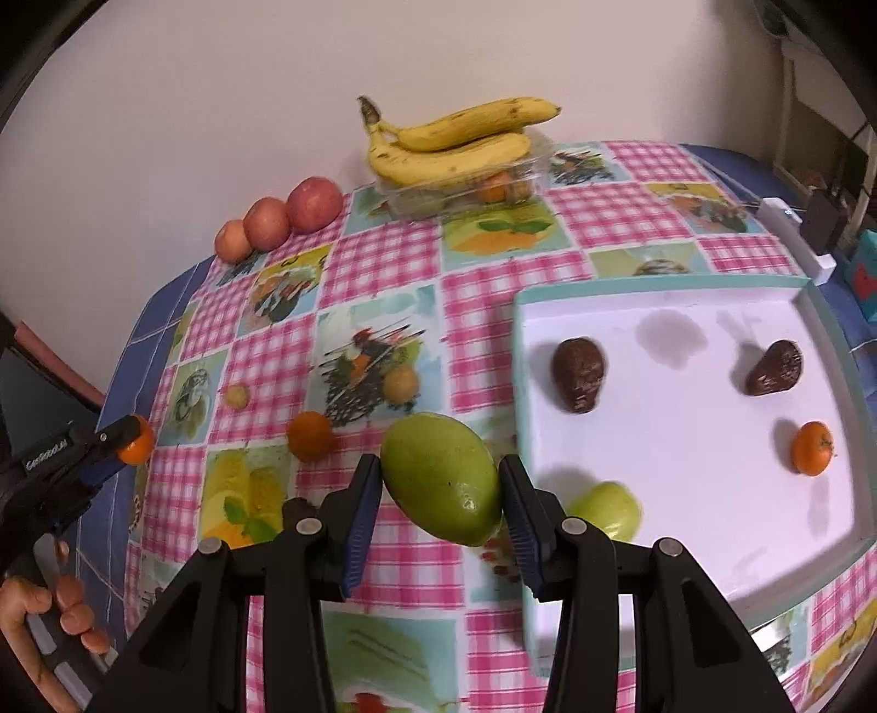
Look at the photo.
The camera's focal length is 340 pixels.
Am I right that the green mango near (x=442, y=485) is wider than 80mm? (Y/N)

N

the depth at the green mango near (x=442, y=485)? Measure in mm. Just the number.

96

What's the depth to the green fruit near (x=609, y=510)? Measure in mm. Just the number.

131

